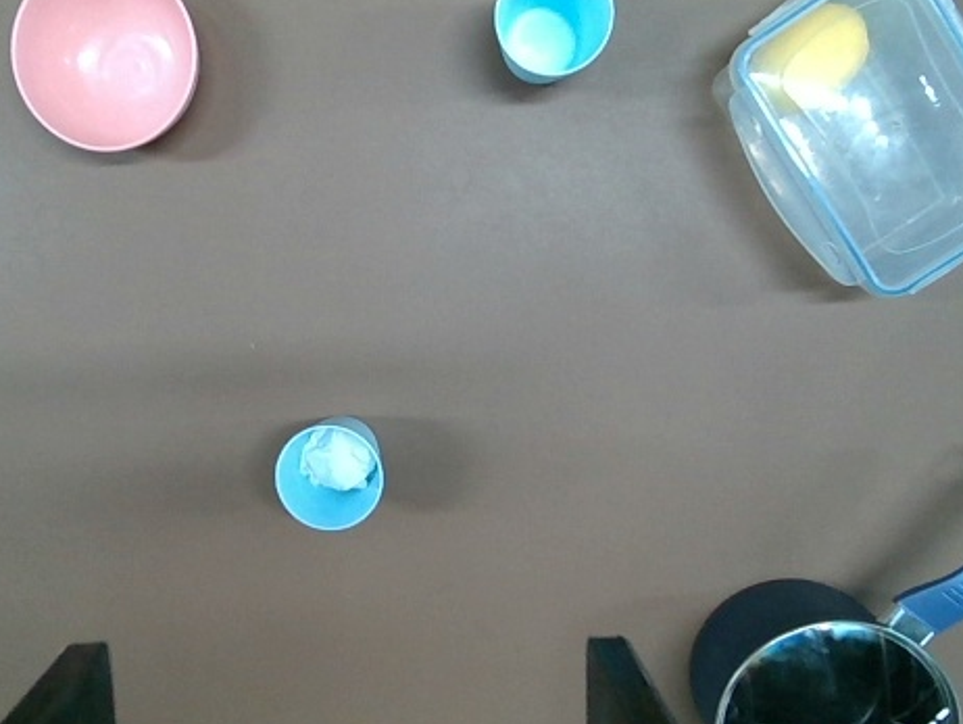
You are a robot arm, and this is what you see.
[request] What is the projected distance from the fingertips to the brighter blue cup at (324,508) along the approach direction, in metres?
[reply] ~0.433 metres
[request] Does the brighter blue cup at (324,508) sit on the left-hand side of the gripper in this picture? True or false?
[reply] true
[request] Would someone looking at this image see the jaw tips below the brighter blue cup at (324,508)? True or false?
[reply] true
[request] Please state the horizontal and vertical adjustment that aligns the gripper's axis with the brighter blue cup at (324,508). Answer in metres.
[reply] left 0.046 metres / down 0.105 metres
